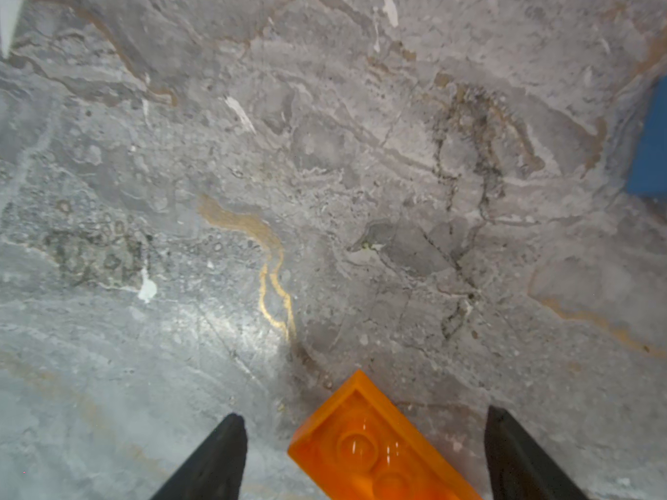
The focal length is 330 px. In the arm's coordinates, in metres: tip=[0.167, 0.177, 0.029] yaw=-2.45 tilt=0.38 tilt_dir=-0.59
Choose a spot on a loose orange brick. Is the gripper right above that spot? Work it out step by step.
Loose orange brick: at (385, 468)
Spot straight below the gripper: (359, 414)
Offset right in the image ≈ 0.009 m
Offset up in the image ≈ -0.016 m
Image right, in the arm's axes = (cos(yaw), sin(yaw)) = (cos(-2.45), sin(-2.45)) = (-0.770, -0.638)
Image up, in the arm's axes = (-sin(yaw), cos(yaw)) = (0.638, -0.770)
Move = offset right · image right + offset up · image up = 0.009 · (-0.770, -0.638) + (-0.016) · (0.638, -0.770) = (-0.017, 0.007) m
Goal = tip + move = (0.167, 0.177) + (-0.017, 0.007) = (0.150, 0.184) m
Length of the move = √((-0.017)² + 0.007²) = 0.018 m
Lined up (within 0.02 m)? 0.018 < 0.02, so yes
